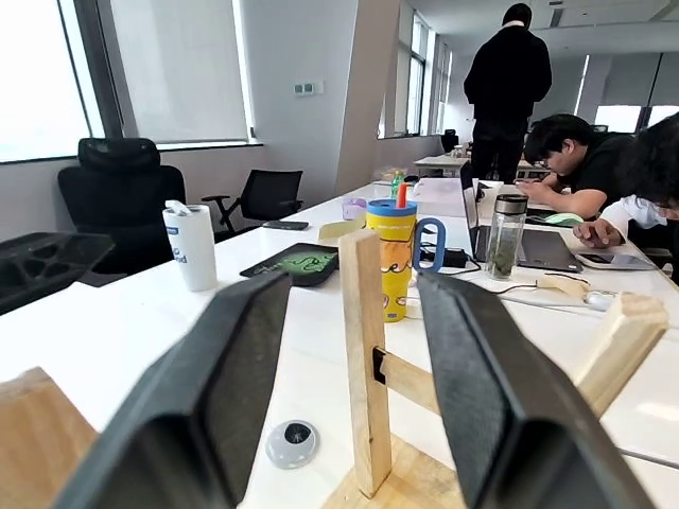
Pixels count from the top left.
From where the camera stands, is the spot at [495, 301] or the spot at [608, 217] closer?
The spot at [495, 301].
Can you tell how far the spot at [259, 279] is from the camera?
Roughly 8.4 cm.
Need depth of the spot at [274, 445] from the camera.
Roughly 34.3 cm.
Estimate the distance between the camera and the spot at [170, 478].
Roughly 5.3 cm.
